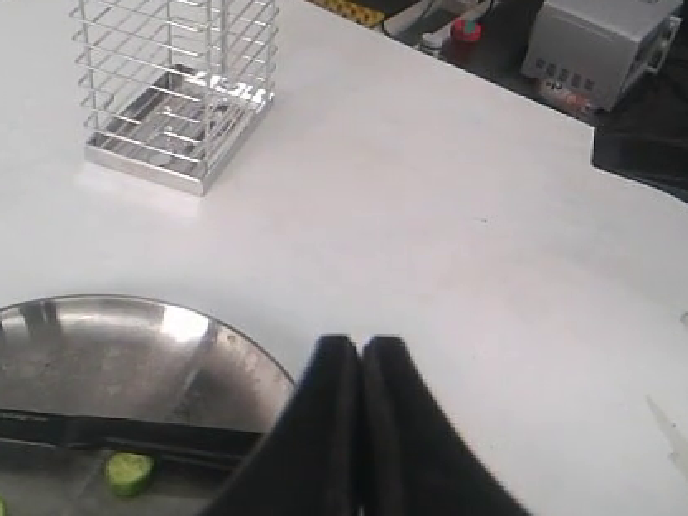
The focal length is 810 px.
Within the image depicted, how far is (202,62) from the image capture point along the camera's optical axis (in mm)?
713

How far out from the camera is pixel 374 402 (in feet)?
0.316

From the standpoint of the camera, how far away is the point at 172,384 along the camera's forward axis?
42.6 cm

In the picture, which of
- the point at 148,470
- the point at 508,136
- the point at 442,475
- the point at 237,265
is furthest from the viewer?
the point at 508,136

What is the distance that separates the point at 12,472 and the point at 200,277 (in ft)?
0.536

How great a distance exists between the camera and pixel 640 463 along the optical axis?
0.441 meters

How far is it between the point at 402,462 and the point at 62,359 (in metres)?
0.380

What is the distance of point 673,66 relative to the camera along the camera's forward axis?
7.836 feet

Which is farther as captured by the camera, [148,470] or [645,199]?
[645,199]

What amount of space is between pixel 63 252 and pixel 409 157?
277mm

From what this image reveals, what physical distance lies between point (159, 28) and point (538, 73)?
168.7 cm

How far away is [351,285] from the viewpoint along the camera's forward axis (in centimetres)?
52.1

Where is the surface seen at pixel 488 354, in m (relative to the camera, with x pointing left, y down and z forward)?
(-0.086, 0.057, 0.489)

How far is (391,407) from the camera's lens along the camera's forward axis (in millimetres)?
95

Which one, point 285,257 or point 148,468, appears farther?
point 285,257

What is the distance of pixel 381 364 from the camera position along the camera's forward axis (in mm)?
106

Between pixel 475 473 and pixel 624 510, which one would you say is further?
pixel 624 510

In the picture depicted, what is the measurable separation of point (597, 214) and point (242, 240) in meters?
0.273

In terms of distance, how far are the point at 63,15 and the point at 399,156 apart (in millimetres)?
373

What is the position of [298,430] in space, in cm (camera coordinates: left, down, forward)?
(0.5, 1.8, 9.0)

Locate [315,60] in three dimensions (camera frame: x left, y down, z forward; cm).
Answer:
(2.8, -19.0, 76.9)

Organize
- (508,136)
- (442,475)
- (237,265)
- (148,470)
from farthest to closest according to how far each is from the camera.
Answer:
1. (508,136)
2. (237,265)
3. (148,470)
4. (442,475)

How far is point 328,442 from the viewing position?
0.289 ft
